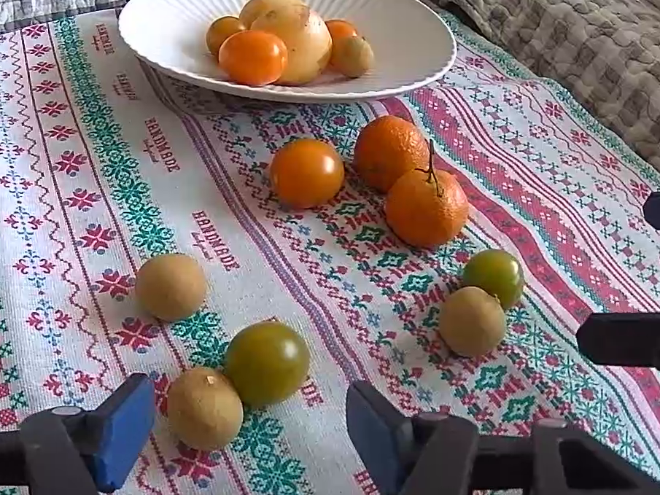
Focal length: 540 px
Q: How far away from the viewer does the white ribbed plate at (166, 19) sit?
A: 34 cm.
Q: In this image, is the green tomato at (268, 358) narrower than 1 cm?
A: Nope.
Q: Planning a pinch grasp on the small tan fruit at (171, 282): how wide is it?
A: 3 cm.
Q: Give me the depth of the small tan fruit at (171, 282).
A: 20 cm.
